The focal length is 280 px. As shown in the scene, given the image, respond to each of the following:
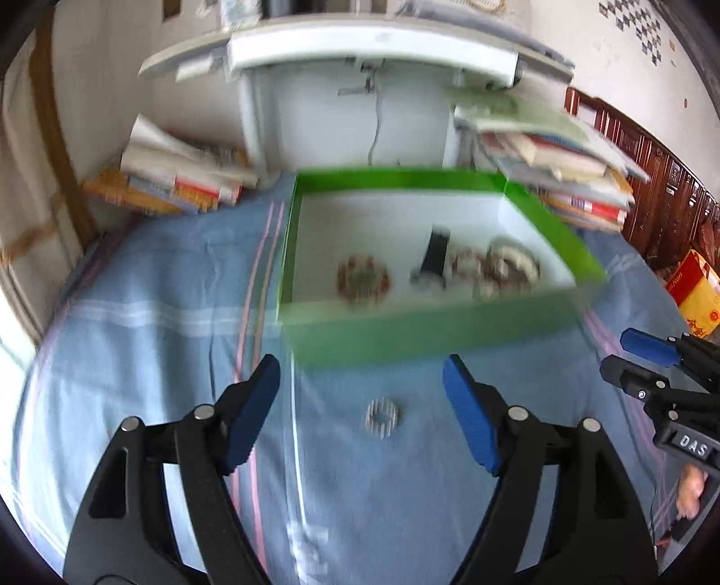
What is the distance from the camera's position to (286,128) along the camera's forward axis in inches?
17.36

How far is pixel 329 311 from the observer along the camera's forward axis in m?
0.154

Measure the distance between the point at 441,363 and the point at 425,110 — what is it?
461 millimetres

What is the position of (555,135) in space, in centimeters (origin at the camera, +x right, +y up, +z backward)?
(22.3, 17.1, -22.0)

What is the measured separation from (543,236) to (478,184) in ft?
0.355

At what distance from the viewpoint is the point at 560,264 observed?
241mm

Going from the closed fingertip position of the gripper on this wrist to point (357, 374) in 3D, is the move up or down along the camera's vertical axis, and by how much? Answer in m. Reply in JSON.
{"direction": "down", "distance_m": 0.032}

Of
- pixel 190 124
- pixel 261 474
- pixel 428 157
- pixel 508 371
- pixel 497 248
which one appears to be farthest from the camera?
pixel 428 157

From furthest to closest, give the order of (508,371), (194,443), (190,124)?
(190,124), (508,371), (194,443)

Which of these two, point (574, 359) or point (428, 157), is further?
point (428, 157)

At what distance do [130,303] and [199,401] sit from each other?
17.0 centimetres

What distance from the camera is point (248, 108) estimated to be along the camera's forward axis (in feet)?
1.115

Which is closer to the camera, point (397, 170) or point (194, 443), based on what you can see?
point (194, 443)

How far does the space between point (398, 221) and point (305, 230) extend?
11.2cm

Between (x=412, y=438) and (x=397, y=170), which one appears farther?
(x=397, y=170)

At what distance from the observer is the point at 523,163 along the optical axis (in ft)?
1.001

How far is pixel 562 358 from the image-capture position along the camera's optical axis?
203 millimetres

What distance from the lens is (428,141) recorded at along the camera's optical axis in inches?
19.31

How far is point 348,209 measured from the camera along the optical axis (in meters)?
0.318

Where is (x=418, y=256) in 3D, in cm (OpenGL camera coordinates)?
(6.4, 3.2, -29.4)

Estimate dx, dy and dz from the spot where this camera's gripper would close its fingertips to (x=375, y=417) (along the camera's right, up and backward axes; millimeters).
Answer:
(11, -57, -47)

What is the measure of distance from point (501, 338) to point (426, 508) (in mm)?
143

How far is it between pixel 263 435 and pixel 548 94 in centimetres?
76.6

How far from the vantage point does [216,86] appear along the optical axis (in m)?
0.349

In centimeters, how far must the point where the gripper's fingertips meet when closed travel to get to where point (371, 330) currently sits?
3.9

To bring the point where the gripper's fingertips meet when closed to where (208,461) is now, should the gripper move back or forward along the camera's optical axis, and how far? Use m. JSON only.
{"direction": "back", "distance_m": 0.081}

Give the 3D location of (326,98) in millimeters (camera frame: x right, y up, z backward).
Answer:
(-59, 333, -410)
